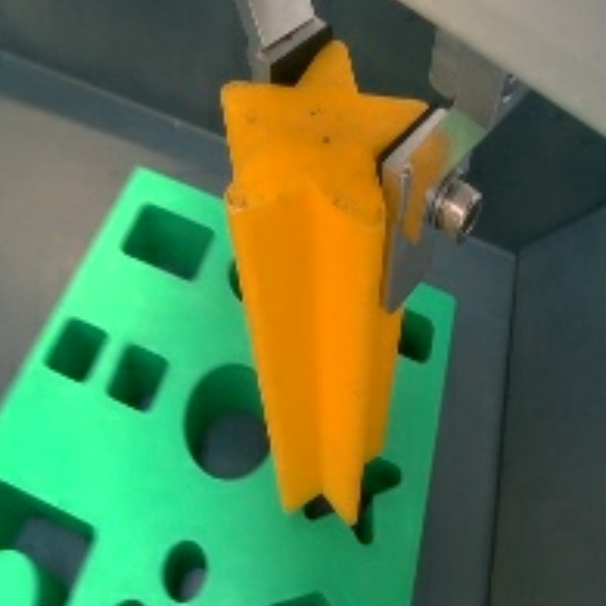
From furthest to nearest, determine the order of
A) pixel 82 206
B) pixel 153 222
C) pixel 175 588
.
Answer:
pixel 82 206, pixel 153 222, pixel 175 588

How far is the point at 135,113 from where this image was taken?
43.9cm

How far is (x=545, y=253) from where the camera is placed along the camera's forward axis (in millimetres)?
375

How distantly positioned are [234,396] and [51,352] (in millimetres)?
107

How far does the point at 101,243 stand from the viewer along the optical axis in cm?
31.6

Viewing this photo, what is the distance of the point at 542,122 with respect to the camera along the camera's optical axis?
345mm

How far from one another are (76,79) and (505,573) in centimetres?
46.0

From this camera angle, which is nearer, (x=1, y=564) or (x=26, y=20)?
(x=1, y=564)

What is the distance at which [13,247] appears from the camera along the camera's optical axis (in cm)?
37.0

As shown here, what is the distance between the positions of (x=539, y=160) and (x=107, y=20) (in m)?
0.360

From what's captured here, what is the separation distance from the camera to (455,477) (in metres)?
0.316

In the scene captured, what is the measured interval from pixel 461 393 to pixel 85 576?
9.81 inches

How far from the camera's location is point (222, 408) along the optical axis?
0.311 m

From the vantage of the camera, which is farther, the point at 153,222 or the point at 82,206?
the point at 82,206

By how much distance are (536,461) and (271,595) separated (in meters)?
0.179

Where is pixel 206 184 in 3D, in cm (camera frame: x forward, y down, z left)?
(41.0, -7.4, 8.0)

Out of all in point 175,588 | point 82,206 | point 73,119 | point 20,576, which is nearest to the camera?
point 20,576

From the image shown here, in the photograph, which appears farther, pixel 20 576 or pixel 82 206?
pixel 82 206

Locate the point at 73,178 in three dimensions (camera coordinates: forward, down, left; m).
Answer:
(0.402, -0.076, 0.187)

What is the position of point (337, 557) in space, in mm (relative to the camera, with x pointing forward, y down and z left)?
(243, 97, -17)

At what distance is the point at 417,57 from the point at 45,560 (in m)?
0.345

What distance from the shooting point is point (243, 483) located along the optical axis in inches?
10.09

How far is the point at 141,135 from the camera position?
42.8 cm
